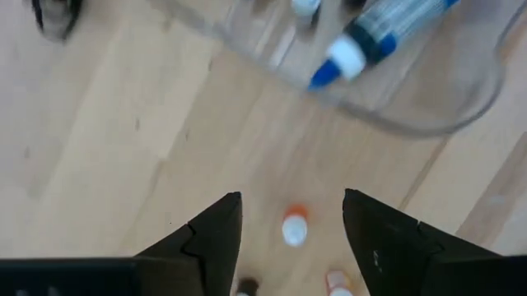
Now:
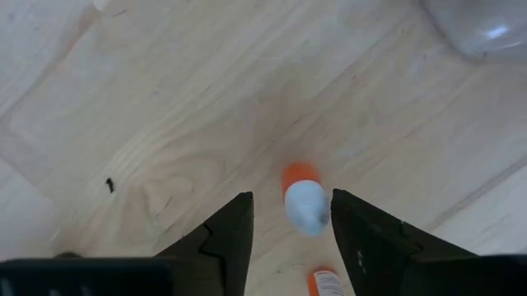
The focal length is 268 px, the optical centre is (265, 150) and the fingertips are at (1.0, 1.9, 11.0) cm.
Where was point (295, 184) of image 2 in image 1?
[289, 218]
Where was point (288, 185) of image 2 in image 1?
[285, 218]
